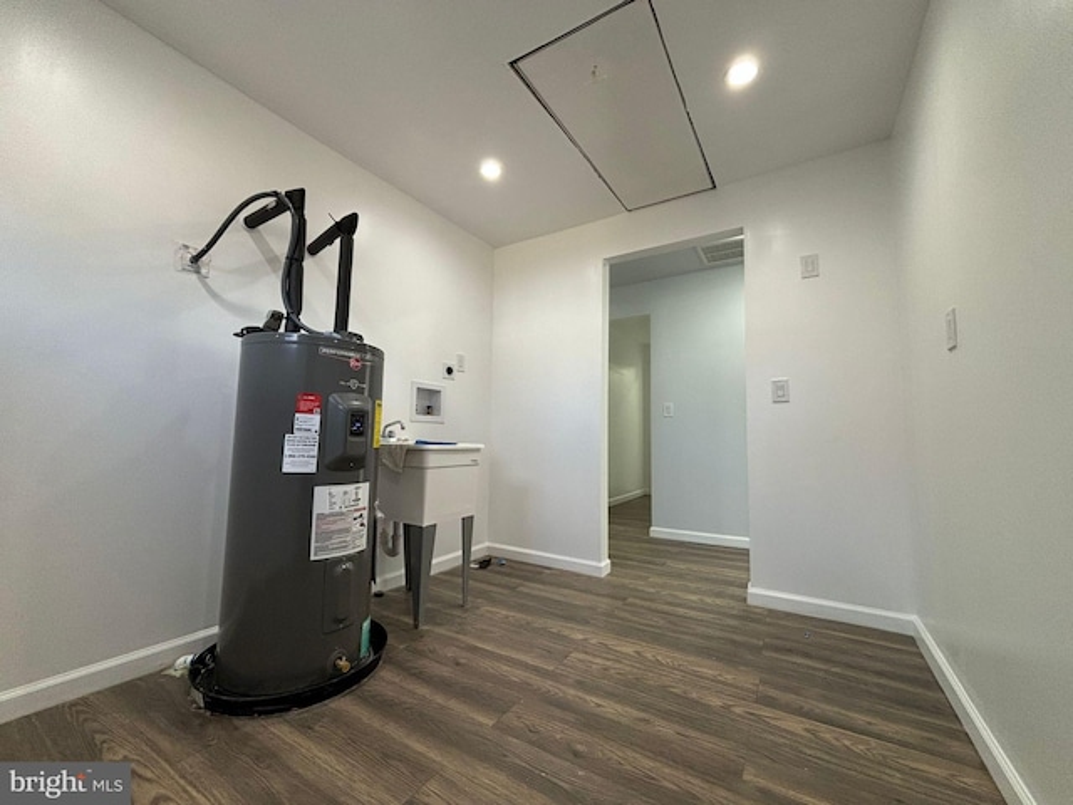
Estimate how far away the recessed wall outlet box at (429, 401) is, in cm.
277.7
